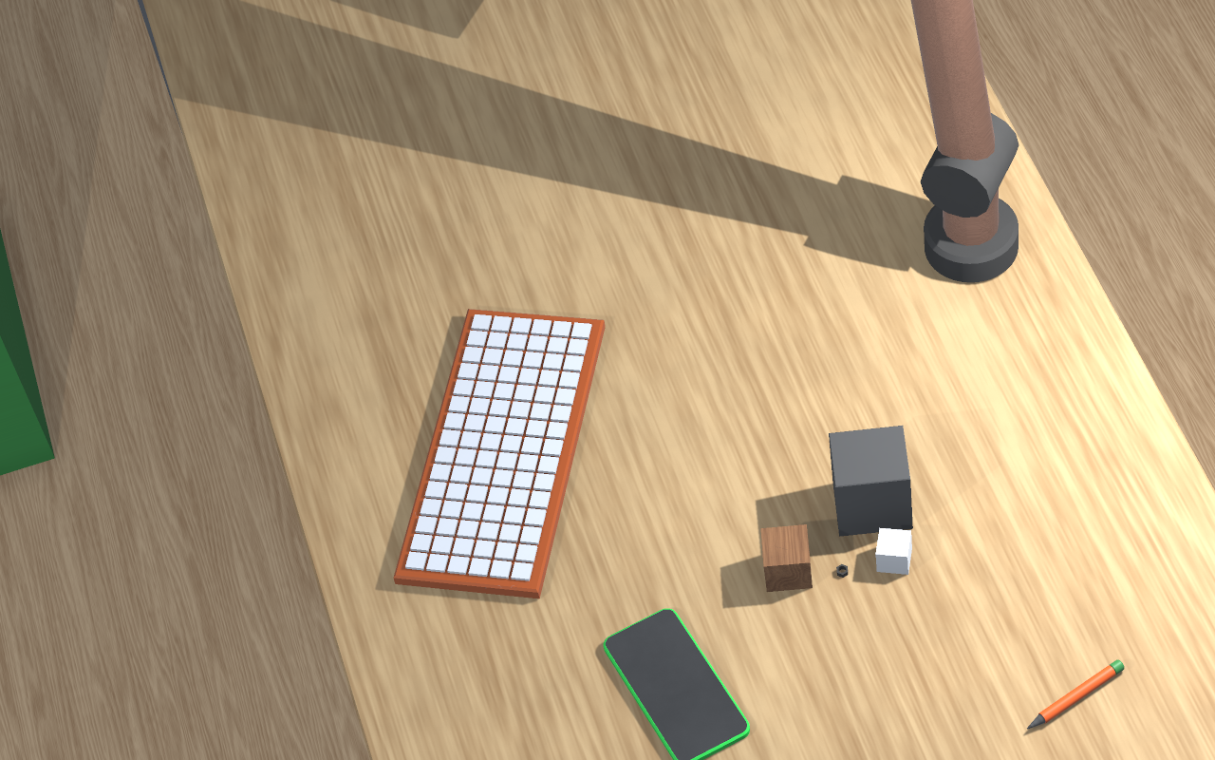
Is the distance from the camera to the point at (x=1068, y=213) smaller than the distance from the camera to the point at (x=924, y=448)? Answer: No
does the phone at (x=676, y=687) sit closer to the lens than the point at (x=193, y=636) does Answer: Yes
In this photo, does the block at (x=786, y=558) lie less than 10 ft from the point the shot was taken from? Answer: Yes
